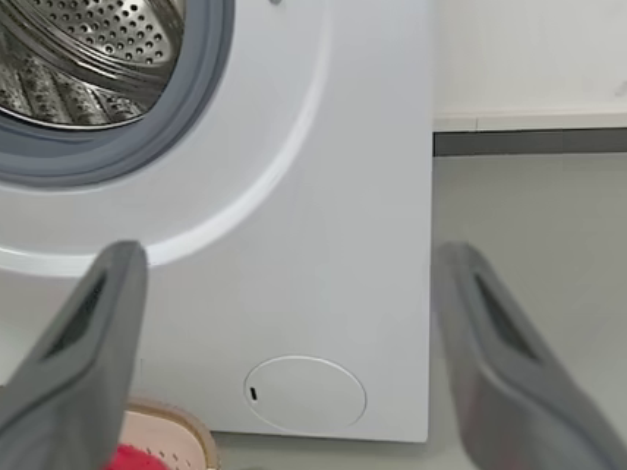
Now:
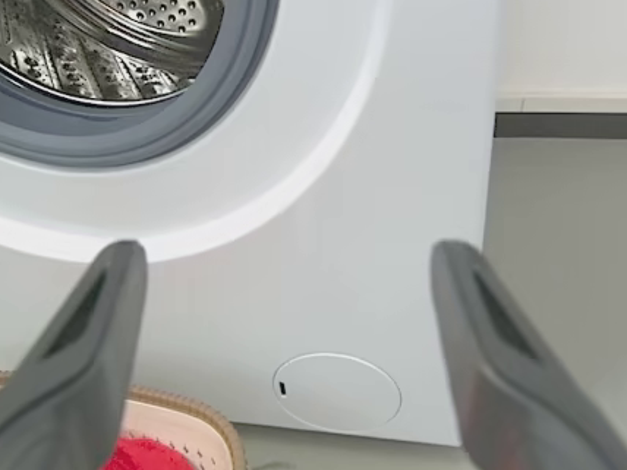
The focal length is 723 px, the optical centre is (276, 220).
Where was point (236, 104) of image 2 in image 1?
[197, 122]
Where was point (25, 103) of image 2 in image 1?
[1, 129]
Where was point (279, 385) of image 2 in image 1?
[250, 391]
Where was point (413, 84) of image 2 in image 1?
[358, 96]
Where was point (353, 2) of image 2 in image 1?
[300, 23]
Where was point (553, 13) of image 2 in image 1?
[499, 37]
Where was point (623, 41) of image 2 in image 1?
[566, 61]
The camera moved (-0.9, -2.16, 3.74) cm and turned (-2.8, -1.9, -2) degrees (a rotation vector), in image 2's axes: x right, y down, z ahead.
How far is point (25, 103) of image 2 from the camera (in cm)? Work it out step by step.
In image 1: (1, 129)
Lens distortion: small
With the camera's turn undone = (1, 129) rotated by (2.8, 1.9, 2) degrees = (30, 85)
Disparity in y = 85 - 103 = -18 px
Pixels from centre = 85 - 220 = -135 px
Depth = (focal length * move down - pixels from centre * move ahead) / disparity = (723 * (-2.16) - (-135) * 3.74) / (-18) = (-1561.68 - (-504.9)) / (-18) = -1056.78 / (-18) = 58.7 cm
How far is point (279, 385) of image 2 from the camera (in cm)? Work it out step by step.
In image 1: (250, 391)
Lens distortion: small
With the camera's turn undone = (250, 391) rotated by (2.8, 1.9, 2) degrees = (269, 353)
Disparity in y = 353 - 385 = -32 px
Pixels from centre = 353 - 220 = 133 px
Depth = (focal length * move down - pixels from centre * move ahead) / disparity = (723 * (-2.16) - 133 * 3.74) / (-32) = (-1561.68 - 497.42) / (-32) = -2059.1 / (-32) = 64.3 cm
